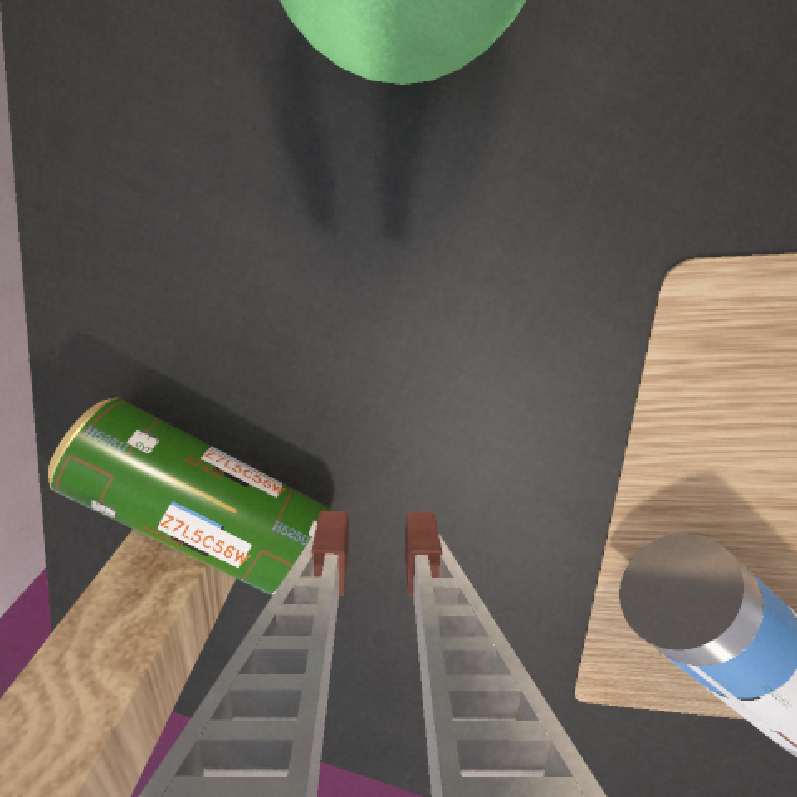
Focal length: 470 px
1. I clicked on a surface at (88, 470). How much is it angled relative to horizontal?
About 29 degrees
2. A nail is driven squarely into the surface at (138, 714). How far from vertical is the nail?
About 90 degrees
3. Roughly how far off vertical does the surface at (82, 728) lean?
About 0 degrees
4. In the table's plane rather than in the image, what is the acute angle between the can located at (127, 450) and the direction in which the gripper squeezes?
About 29 degrees
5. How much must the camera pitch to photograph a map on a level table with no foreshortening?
About 33 degrees
